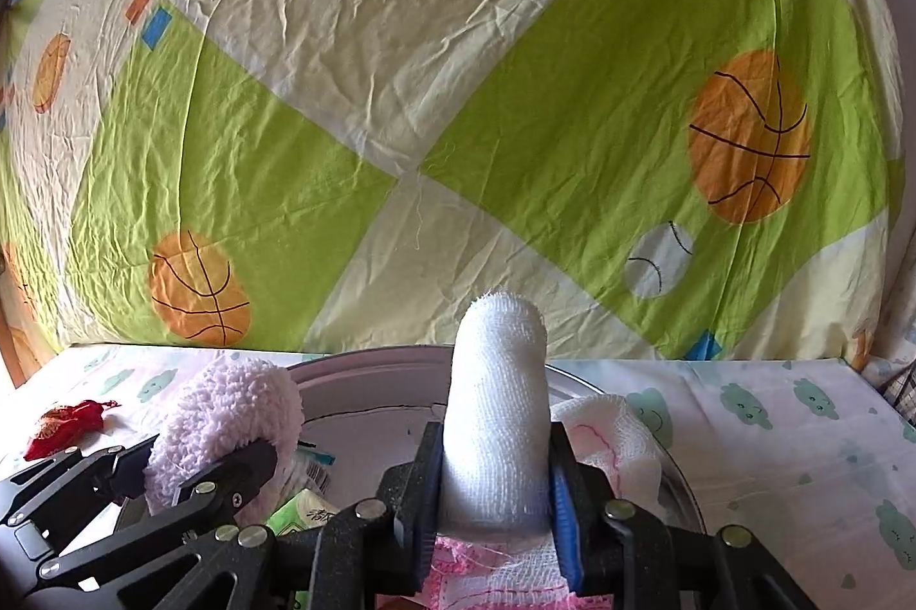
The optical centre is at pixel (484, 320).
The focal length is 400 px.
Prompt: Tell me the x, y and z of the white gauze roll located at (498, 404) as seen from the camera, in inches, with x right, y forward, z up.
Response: [0.1, 4.2, -0.8]

